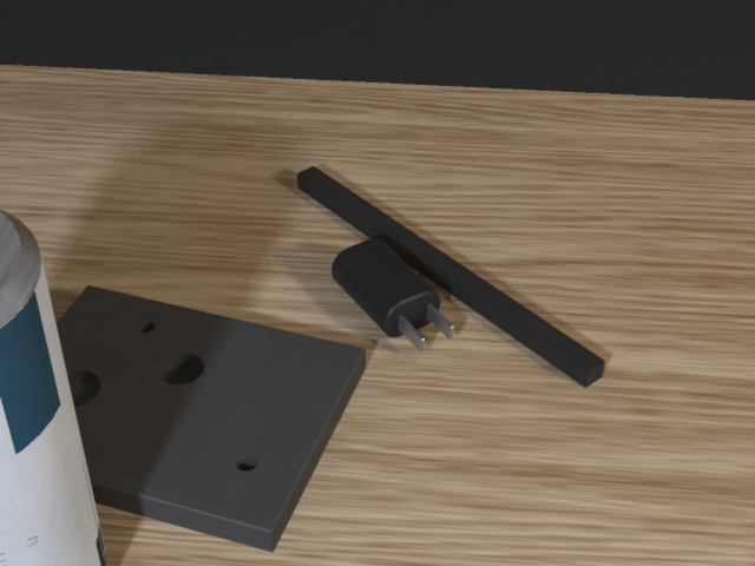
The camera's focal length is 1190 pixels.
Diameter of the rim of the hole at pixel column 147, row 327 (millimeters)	6 mm
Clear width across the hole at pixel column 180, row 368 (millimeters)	16 mm
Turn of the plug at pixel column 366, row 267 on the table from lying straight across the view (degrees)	58 degrees
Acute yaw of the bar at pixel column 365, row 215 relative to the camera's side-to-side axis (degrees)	49 degrees
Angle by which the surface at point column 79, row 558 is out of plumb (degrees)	0 degrees
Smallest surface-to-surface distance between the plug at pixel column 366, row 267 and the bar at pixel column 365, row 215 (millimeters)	8 mm
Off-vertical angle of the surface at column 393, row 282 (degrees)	90 degrees
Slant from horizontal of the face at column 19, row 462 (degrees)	90 degrees
